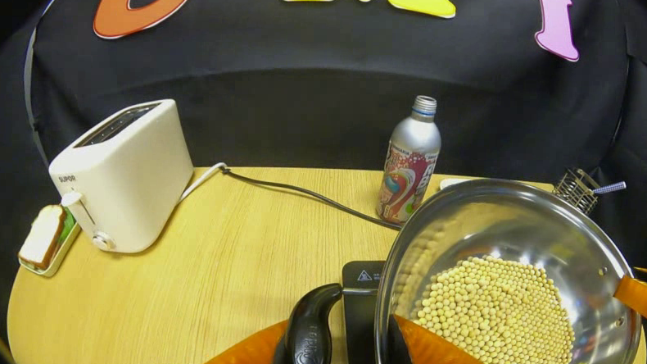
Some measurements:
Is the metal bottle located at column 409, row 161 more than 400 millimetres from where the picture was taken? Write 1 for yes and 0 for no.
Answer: 0
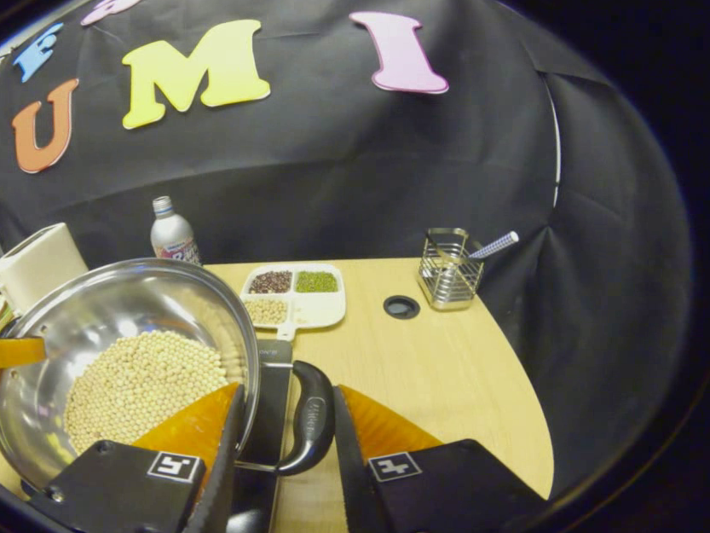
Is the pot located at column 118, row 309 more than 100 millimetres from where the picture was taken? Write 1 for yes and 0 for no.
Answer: 1
